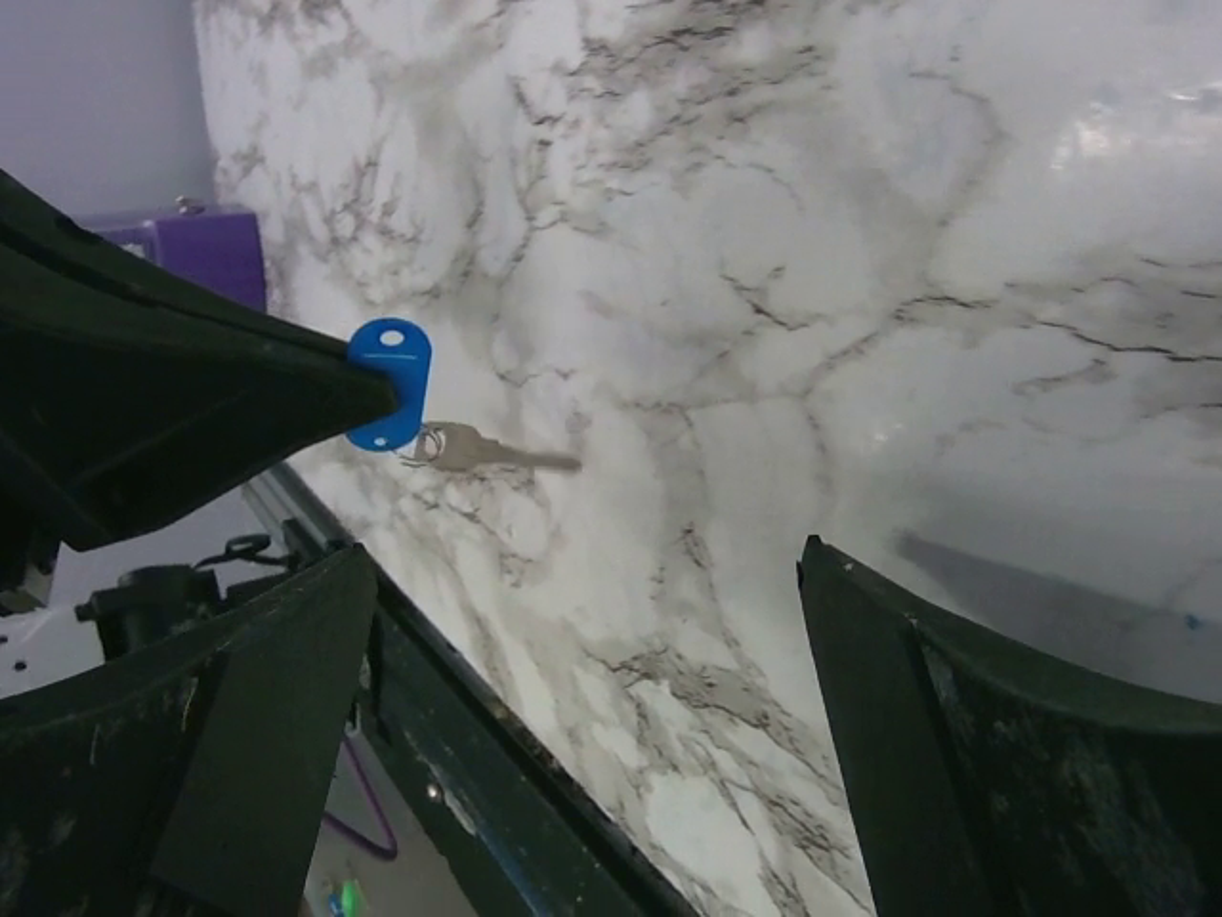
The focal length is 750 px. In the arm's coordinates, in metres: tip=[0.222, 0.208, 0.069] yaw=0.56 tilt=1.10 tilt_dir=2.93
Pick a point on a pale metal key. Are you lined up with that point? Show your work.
Pale metal key: at (447, 447)
Going straight down, the gripper lands at: (779, 515)
Gap right in the image ≈ -0.191 m
Gap up in the image ≈ -0.010 m (measured in the arm's xy plane; from this camera angle, the point appears above the landing spot)
Image right, in the arm's axes = (cos(yaw), sin(yaw)) = (cos(0.56), sin(0.56)) = (0.847, 0.531)
Image up, in the arm's axes = (-sin(yaw), cos(yaw)) = (-0.531, 0.847)
Move = gap right × image right + gap up × image up = -0.191 × (0.847, 0.531) + (-0.010) × (-0.531, 0.847) = (-0.156, -0.110) m
Target = tip + move = (0.222, 0.208) + (-0.156, -0.110) = (0.066, 0.098) m
Distance to move = √((-0.156)² + (-0.110)²) = 0.191 m
Lined up (within 0.02 m)? 0.191 ≥ 0.02, so no
